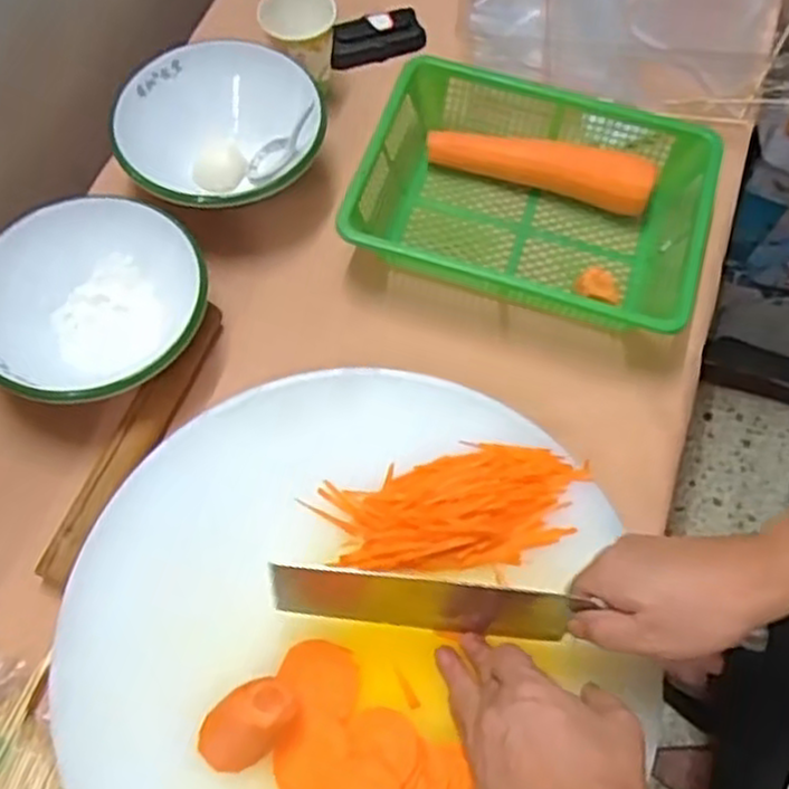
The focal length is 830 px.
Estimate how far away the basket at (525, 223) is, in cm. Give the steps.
Opposite edges: (365, 150), (707, 240)
Real size across the line of sight ≈ 32.9 cm
Size in the image = √((707 - 365)² + (240 - 150)²) = 354 px
Distance from the camera = focal length × real size / size in the image = 830 × 32.9 / 354 = 77.1 cm
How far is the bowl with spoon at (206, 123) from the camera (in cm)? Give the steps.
Opposite edges: (111, 123), (326, 123)
Real size across the line of sight ≈ 20.5 cm
Size in the image = 326 - 111 = 215 px
Distance from the camera = focal length × real size / size in the image = 830 × 20.5 / 215 = 79.1 cm
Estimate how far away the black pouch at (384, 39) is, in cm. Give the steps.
Opposite edges: (331, 49), (424, 29)
Real size across the line of sight ≈ 10.2 cm
Size in the image = √((424 - 331)² + (49 - 29)²) = 95 px
Distance from the camera = focal length × real size / size in the image = 830 × 10.2 / 95 = 89.1 cm
